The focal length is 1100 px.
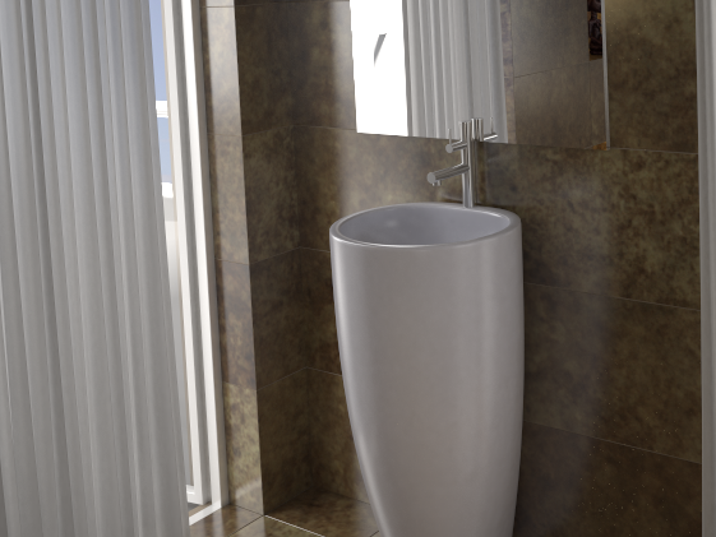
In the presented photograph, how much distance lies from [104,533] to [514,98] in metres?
1.41

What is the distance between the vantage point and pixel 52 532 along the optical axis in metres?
2.73

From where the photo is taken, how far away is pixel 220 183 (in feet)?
10.3

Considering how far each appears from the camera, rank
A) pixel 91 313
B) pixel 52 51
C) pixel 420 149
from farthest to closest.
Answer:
pixel 420 149
pixel 91 313
pixel 52 51

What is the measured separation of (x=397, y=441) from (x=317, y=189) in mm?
854

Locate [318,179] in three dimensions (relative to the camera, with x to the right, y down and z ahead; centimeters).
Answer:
(-11, -25, 318)

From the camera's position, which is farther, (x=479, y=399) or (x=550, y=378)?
(x=550, y=378)

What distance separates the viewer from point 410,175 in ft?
9.72

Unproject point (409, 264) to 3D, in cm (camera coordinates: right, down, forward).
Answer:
(11, -1, 248)

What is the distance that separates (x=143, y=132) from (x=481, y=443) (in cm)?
109

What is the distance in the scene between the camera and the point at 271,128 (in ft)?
10.3

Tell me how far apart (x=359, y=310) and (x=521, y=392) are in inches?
18.2

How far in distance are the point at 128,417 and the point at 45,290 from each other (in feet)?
1.39

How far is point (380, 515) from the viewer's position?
9.12 feet

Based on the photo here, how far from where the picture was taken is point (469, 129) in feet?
9.02

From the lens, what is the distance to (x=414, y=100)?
2.88 metres

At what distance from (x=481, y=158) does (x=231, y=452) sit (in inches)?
46.3

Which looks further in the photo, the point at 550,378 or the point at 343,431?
the point at 343,431

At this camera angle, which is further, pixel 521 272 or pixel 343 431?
pixel 343 431

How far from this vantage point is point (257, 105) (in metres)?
3.08

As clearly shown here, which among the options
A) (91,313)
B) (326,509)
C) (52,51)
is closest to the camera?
(52,51)

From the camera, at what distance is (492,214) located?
274 centimetres

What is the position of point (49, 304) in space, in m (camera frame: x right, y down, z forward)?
(-0.69, 0.07, 2.62)
